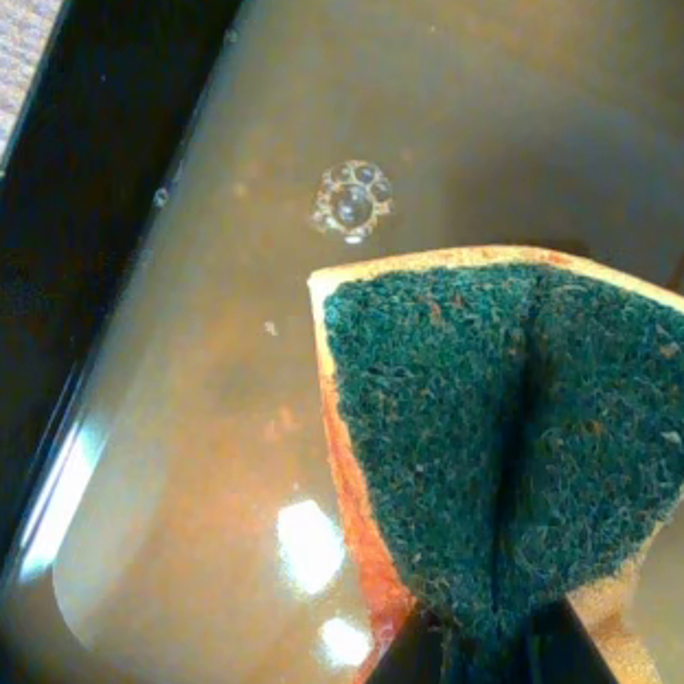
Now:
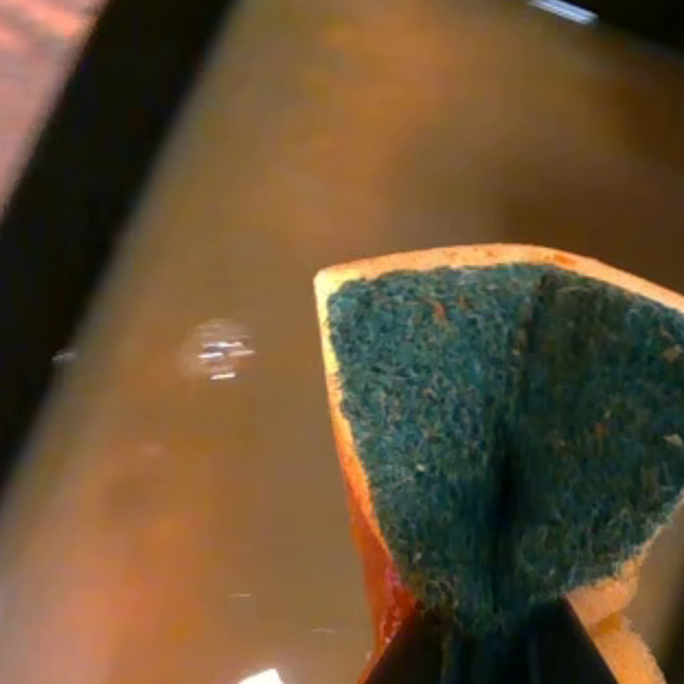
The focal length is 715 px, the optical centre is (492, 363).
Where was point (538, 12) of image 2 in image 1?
out of view
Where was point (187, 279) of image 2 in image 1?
[314, 107]
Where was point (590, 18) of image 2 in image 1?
out of view
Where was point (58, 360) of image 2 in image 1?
[151, 205]
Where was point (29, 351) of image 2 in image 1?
[119, 193]
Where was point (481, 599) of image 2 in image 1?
on the gripper
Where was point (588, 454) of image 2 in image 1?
moved
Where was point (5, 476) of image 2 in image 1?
[93, 347]
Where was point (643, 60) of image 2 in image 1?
out of view
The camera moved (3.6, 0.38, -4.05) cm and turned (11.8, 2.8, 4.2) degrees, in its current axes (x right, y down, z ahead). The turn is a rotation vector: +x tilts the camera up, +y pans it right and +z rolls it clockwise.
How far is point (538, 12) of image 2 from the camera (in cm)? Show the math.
Match in image 1: out of view, so can't triangulate
Estimated depth ≈ 20.1 cm
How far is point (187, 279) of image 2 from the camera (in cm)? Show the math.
Match in image 1: (314, 107)
Lens distortion: small
With the camera's turn undone = (314, 107) rotated by (-11.8, -2.8, -4.2) degrees = (273, 276)
Parallax in x = 273 − 187 = 86 px
Pixels from centre = 273 − 492 = -219 px
Depth = (focal length × move right − pixels from centre × move ahead) ÷ parallax = (715 × 3.6 − (-219) × (-4.05)) ÷ 86 = (2574 − 886.95) ÷ 86 = 1687.05 ÷ 86 = 19.6 cm
